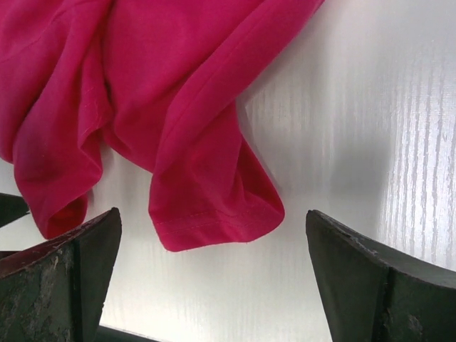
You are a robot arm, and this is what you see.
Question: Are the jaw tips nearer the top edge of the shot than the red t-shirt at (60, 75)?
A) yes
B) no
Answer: B

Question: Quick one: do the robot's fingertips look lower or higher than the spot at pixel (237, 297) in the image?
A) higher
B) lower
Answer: A

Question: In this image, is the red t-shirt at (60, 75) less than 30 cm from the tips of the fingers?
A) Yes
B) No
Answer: A

